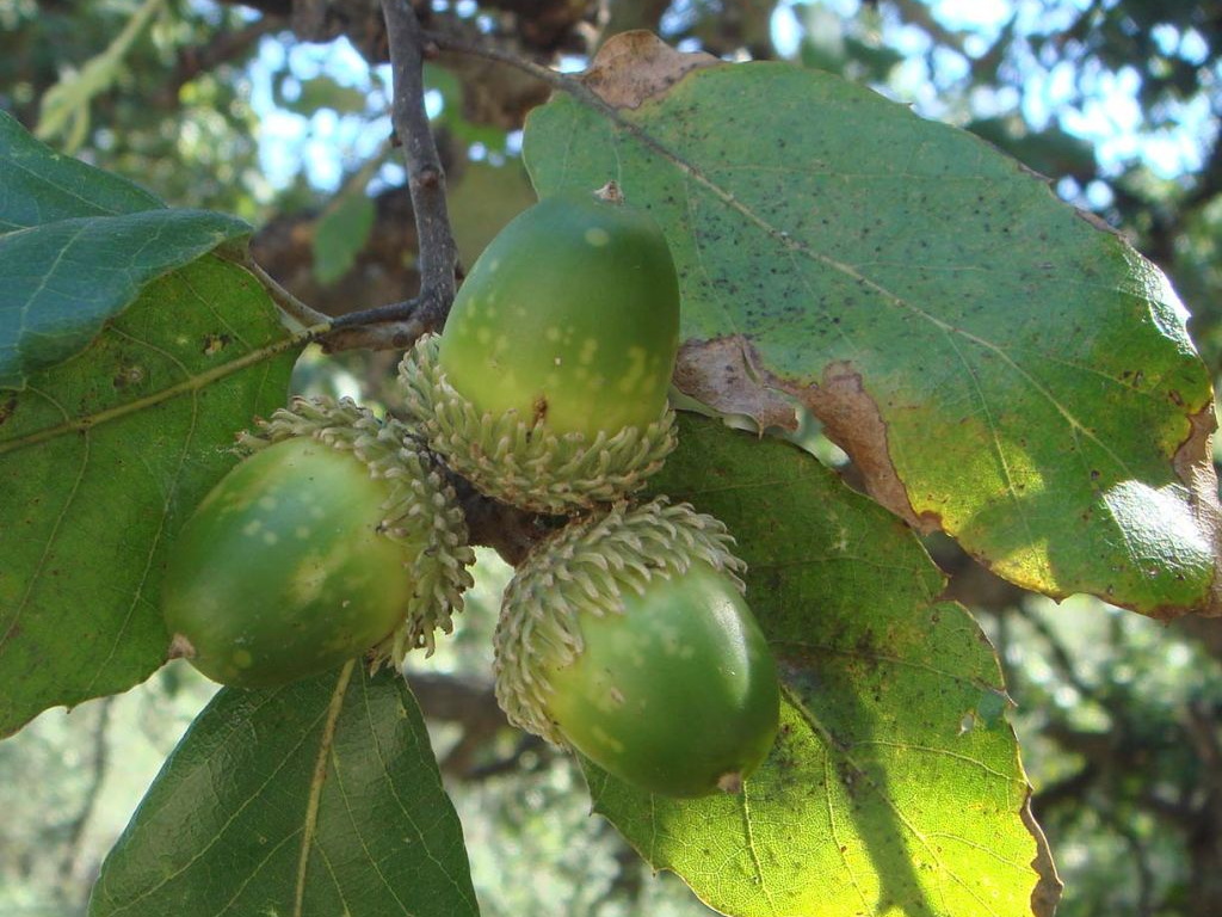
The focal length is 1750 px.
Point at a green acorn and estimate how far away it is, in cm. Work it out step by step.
Pixel: (555, 357)
Edges: (504, 502), (616, 191)
Span in pixels = sqrt((616 - 504)^2 + (502 - 191)^2) = 331 px
Real span ≈ 3.3 cm
Distance = focal length * real span / span in pixels = 1750 * 3.3 / 331 = 17.4 cm
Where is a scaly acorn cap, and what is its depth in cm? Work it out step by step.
Pixel: (526, 445)
Edges: (405, 406), (645, 481)
Span in pixels = sqrt((645 - 405)^2 + (481 - 406)^2) = 251 px
Real span ≈ 2.6 cm
Distance = focal length * real span / span in pixels = 1750 * 2.6 / 251 = 18.1 cm
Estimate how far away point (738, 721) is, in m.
0.168
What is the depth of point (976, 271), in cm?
18.8
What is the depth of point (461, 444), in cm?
17.9
